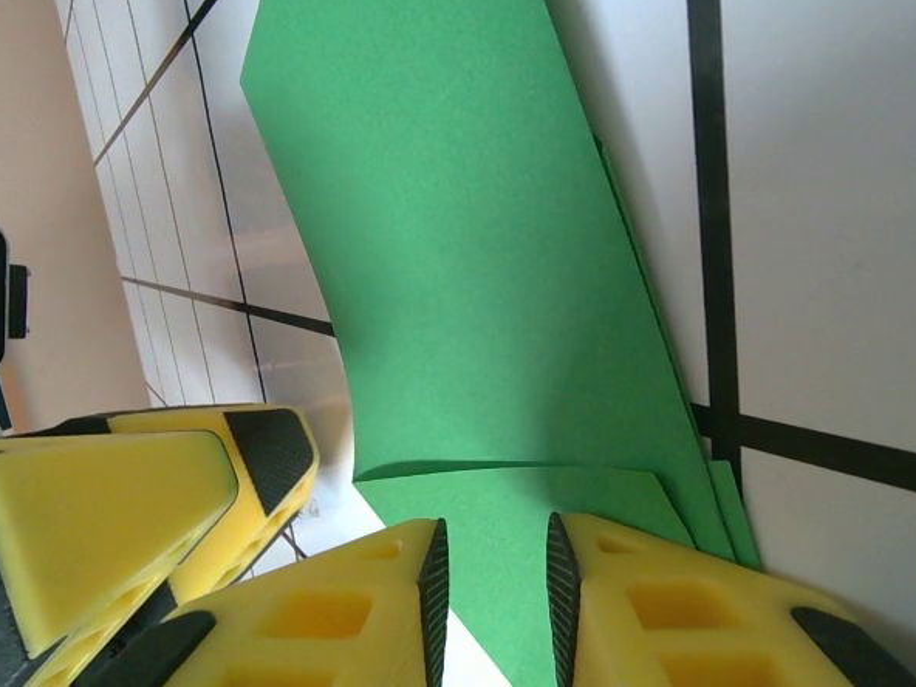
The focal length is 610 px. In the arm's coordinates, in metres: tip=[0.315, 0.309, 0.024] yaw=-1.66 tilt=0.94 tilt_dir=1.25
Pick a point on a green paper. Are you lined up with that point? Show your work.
Green paper: pixel (495, 509)
Spot straight below the gripper: (553, 522)
Gap right in the picture ~ -0.016 m
Gap up in the picture ~ -0.005 m (measured in the arm's xy plane; from this camera angle, the point appears above the landing spot)
Picture right, in the arm's axes = (cos(yaw), sin(yaw)) = (cos(-1.66), sin(-1.66)) = (-0.089, -0.996)
Picture up, in the arm's axes = (-sin(yaw), cos(yaw)) = (0.996, -0.089)
Move = gap right * picture right + gap up * picture up = -0.016 * (-0.089, -0.996) + (-0.005) * (0.996, -0.089) = (-0.004, 0.016) m
Target = tip + move = (0.315, 0.309) + (-0.004, 0.016) = (0.311, 0.325) m
Length of the move = sqrt((-0.004)**2 + 0.016**2) = 0.016 m
Lined up (within 0.02 m)? 0.016 < 0.02, so yes
